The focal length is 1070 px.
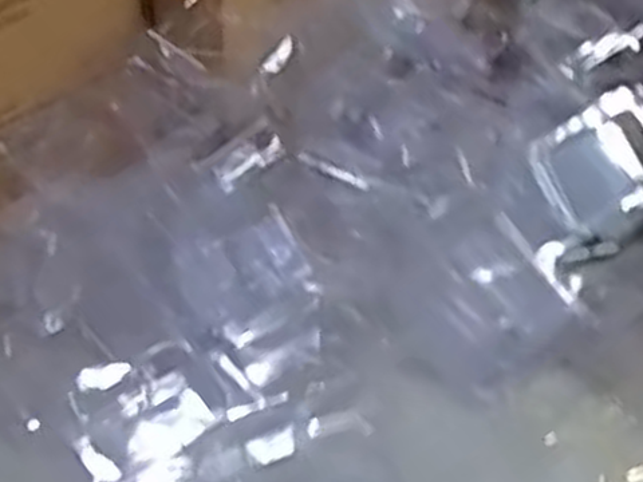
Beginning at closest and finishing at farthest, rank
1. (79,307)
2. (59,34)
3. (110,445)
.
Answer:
(110,445)
(79,307)
(59,34)

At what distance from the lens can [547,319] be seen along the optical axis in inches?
25.66

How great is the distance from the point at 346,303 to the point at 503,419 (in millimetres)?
114

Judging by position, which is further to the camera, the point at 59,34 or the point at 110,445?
the point at 59,34

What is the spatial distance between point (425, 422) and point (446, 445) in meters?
0.02

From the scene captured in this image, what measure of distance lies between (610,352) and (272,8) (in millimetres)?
319

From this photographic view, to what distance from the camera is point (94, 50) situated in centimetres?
72.7

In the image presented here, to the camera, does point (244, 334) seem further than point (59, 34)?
No

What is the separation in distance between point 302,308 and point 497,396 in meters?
0.12

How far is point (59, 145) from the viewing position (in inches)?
28.93

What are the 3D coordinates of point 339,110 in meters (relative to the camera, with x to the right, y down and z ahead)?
(0.012, -0.091, 0.748)

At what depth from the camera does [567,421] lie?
23.72 inches

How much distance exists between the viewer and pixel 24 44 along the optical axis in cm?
68.4

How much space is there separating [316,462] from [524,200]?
0.998ft

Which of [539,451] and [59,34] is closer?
[539,451]

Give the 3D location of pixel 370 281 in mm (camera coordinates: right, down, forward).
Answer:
(29, 25, 648)

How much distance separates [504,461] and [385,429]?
0.07m

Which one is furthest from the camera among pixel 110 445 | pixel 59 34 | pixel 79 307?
pixel 59 34

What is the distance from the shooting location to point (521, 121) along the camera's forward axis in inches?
29.61

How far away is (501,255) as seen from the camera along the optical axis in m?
0.68

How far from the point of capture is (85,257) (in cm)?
66.1

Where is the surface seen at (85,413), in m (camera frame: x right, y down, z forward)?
(-0.131, 0.095, 0.581)

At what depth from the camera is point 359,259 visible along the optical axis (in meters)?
0.66
